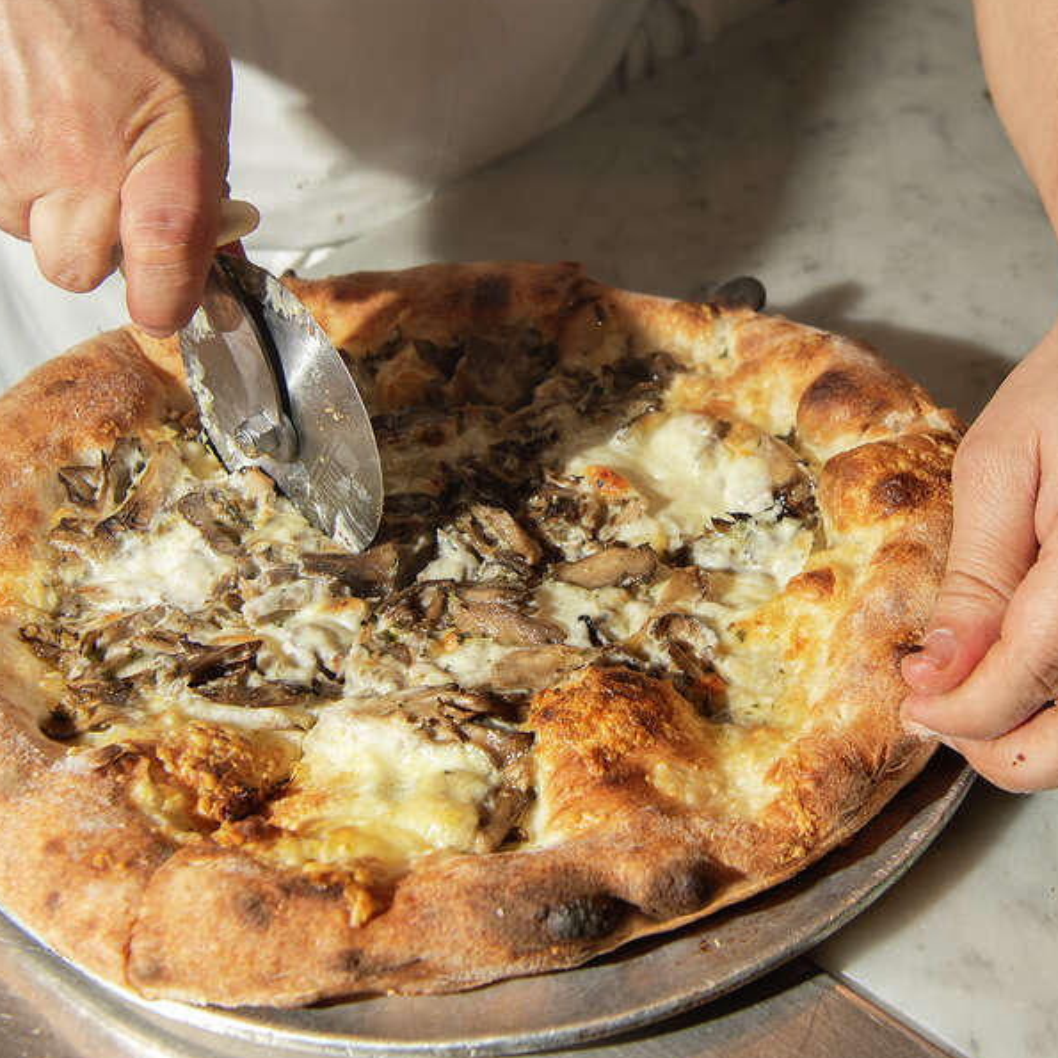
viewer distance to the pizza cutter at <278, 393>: 0.610 metres
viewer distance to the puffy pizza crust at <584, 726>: 0.551 metres
